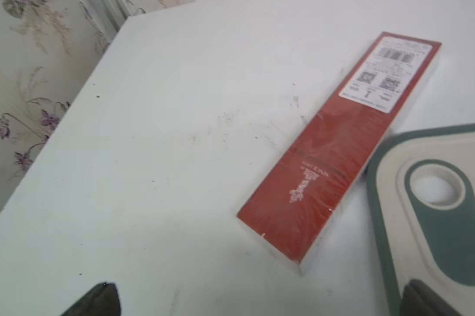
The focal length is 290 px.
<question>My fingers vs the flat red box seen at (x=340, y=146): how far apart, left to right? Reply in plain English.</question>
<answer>The TCP must translate sideways to align with the flat red box seen at (x=340, y=146), by 5.5 cm right.</answer>
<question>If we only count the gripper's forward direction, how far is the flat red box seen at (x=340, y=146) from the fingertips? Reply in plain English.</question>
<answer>Measured along the approach axis, the fingertips are short of the flat red box seen at (x=340, y=146) by 11.4 cm.</answer>
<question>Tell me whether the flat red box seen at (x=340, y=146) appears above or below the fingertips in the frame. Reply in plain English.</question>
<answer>The flat red box seen at (x=340, y=146) appears above the fingertips in the frame.</answer>
